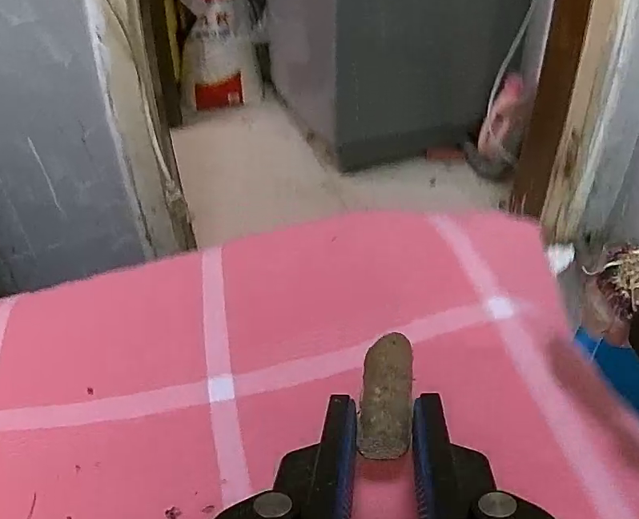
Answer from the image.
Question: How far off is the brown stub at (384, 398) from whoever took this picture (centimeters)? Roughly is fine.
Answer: About 12 centimeters.

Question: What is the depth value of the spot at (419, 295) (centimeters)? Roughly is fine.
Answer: Roughly 17 centimeters from the viewpoint.

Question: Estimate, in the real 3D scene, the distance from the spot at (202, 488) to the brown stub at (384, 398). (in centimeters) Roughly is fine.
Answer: Close to 6 centimeters.

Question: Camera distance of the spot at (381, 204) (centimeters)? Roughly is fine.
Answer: I'd estimate 104 centimeters.

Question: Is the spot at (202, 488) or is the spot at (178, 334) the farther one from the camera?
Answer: The farther one is the spot at (178, 334).

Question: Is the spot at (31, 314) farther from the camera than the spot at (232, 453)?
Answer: Yes

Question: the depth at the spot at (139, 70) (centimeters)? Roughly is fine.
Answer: 51 centimeters, roughly.

